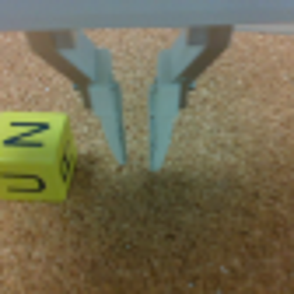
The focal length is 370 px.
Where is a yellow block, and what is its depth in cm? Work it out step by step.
Position in the image: (36, 152)
Edges: (38, 113), (38, 197)
Apparent size = 197 − 113 = 84 px
Physical size ≈ 4.3 cm
Depth = focal length × physical size / apparent size = 370 × 4.3 / 84 = 18.9 cm
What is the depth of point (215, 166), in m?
0.21
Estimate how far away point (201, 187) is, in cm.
20.5
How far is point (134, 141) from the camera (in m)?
0.23
